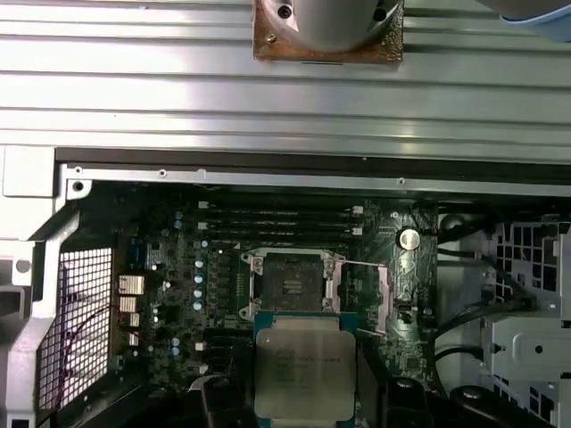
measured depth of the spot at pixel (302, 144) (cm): 37.7
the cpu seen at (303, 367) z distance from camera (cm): 15.0
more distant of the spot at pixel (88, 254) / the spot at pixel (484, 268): spot at pixel (484, 268)
